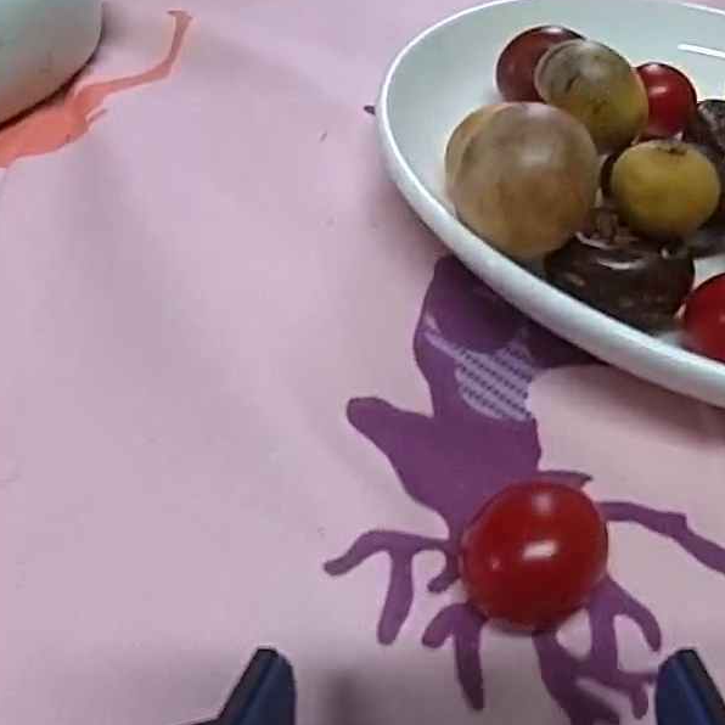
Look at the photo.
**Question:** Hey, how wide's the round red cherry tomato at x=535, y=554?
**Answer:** 1.3 inches.

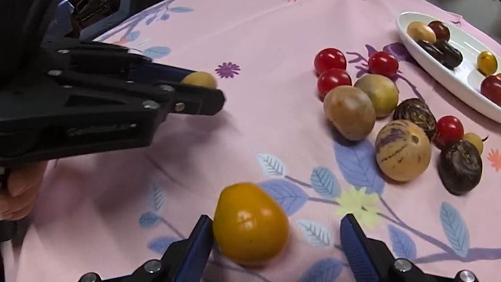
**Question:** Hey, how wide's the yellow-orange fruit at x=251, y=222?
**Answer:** 1.6 inches.

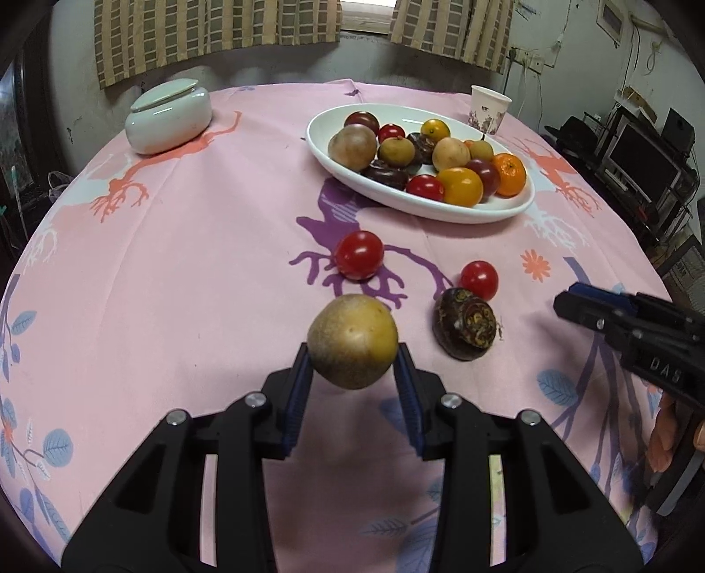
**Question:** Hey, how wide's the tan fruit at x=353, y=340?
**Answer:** 1.5 inches.

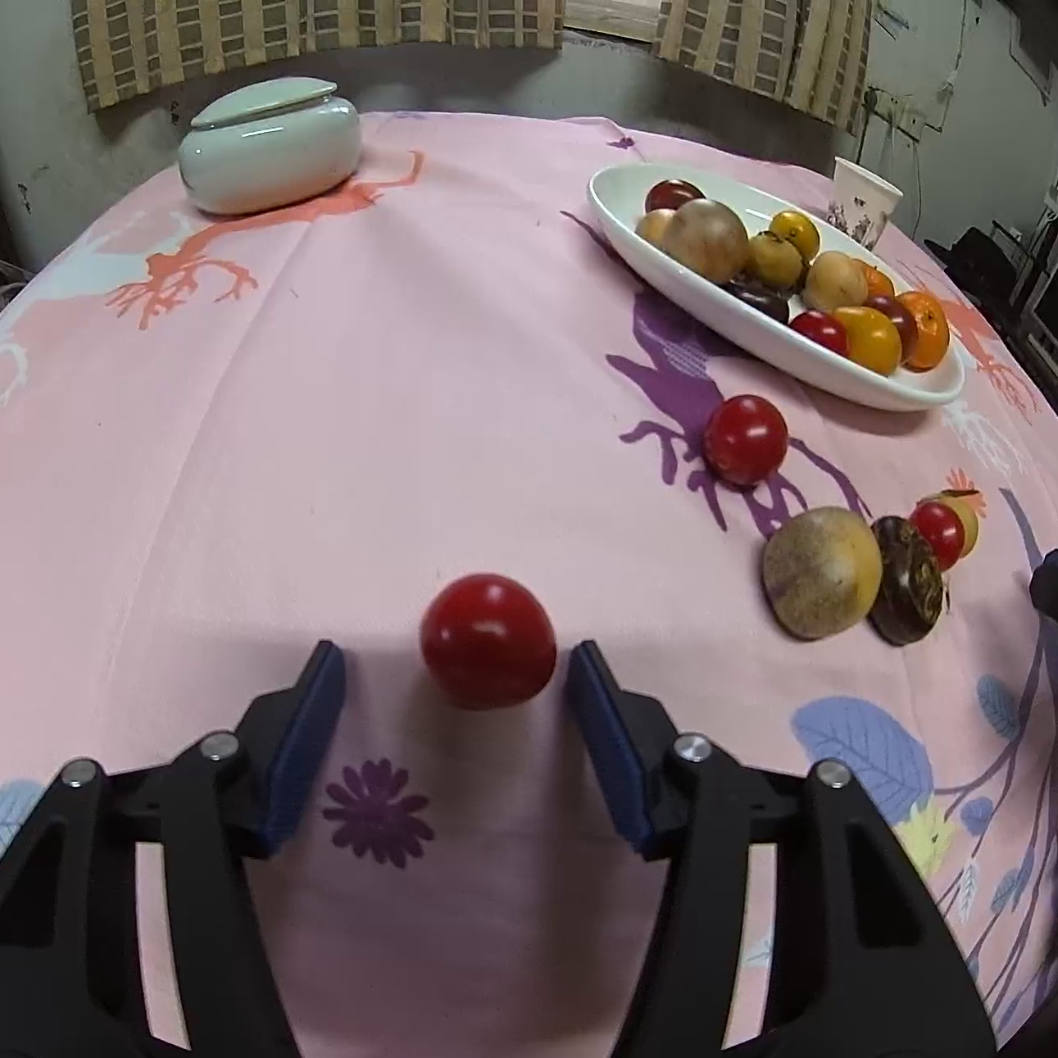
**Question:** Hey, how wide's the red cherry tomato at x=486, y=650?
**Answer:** 1.1 inches.

